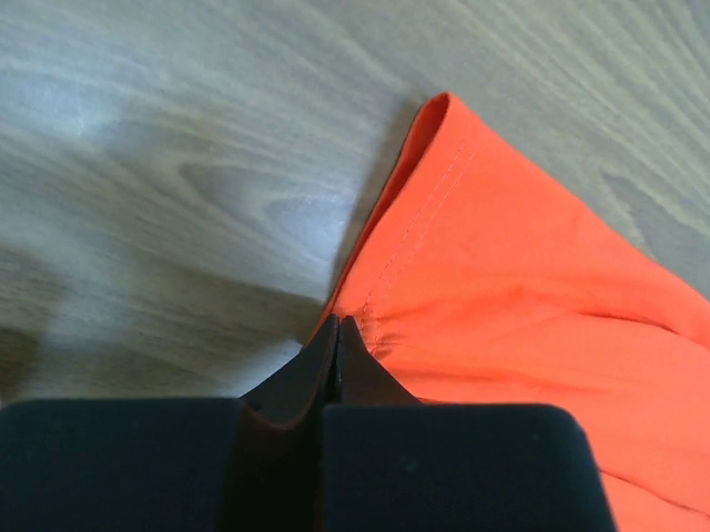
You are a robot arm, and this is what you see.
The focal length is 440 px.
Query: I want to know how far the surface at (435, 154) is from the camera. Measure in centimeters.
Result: 15.5 centimeters
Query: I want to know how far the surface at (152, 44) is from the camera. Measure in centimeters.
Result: 11.6 centimeters
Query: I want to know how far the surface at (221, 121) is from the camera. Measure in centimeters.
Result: 12.7 centimeters
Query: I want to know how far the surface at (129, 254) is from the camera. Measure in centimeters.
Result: 12.5 centimeters
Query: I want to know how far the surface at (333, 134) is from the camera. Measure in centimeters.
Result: 14.2 centimeters
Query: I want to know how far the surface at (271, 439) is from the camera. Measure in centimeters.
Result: 4.3 centimeters
